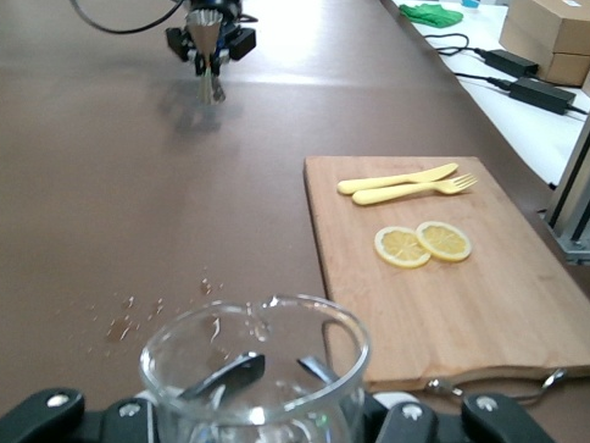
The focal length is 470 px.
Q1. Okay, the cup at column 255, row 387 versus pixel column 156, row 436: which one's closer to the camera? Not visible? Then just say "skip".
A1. Pixel column 156, row 436

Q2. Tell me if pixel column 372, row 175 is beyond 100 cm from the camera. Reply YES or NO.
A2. NO

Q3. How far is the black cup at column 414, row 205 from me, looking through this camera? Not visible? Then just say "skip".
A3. skip

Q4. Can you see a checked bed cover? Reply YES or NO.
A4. NO

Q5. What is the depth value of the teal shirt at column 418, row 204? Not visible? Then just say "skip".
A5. skip

